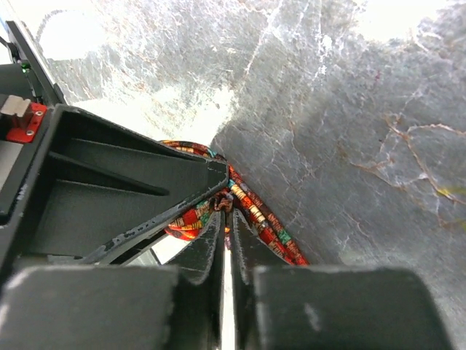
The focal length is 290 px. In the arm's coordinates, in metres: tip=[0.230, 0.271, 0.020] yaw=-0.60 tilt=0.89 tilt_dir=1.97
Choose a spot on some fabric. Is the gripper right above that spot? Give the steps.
Fabric: pixel (238, 196)
Where the gripper would land: (227, 215)
Offset right in the image ≈ 0.004 m
Offset up in the image ≈ 0.011 m
Image right, in the arm's axes = (cos(yaw), sin(yaw)) = (cos(-0.60), sin(-0.60)) = (0.825, -0.565)
Image up, in the arm's axes = (-sin(yaw), cos(yaw)) = (0.565, 0.825)
Move = offset right × image right + offset up × image up = 0.004 × (0.825, -0.565) + 0.011 × (0.565, 0.825) = (0.010, 0.007) m
Goal = tip + move = (0.230, 0.271) + (0.010, 0.007) = (0.240, 0.278) m
Length of the move = √(0.010² + 0.007²) = 0.012 m
Lined up (within 0.02 m)? 0.012 < 0.02, so yes
